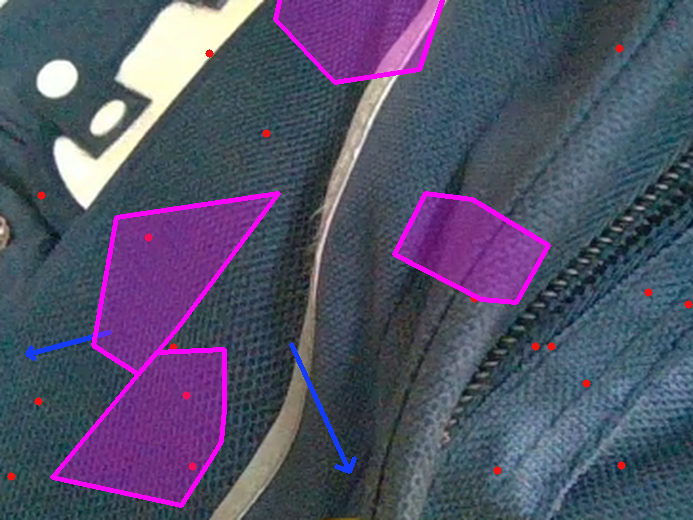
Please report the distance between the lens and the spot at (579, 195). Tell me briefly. That's 9.2 cm.
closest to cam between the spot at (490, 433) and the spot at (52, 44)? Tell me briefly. I'd say the spot at (490, 433).
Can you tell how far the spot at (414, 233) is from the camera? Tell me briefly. 11.1 cm, roughly.
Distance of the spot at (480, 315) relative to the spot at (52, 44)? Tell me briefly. They're about 22.3 cm apart.
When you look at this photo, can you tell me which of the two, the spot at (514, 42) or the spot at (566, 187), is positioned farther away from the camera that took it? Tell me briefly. The spot at (514, 42) is deeper.
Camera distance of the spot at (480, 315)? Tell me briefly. Its depth is about 8.6 cm.
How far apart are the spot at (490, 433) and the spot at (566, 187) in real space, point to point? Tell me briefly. The distance is about 3.2 cm.
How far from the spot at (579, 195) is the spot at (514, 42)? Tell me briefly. That's roughly 3.4 cm.
